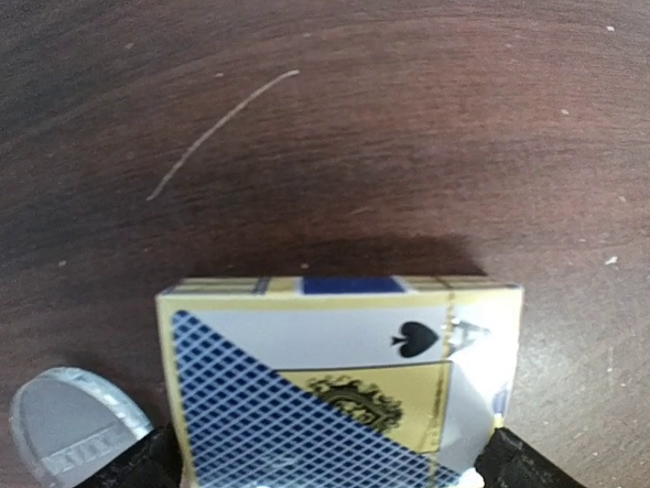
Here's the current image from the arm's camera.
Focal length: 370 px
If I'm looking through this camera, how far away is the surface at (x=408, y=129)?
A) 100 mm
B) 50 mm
A
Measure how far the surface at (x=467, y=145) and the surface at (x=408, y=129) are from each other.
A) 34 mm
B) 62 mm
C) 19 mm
C
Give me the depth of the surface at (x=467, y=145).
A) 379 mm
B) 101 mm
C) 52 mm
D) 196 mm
B
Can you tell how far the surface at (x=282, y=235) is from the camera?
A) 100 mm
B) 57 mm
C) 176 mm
A
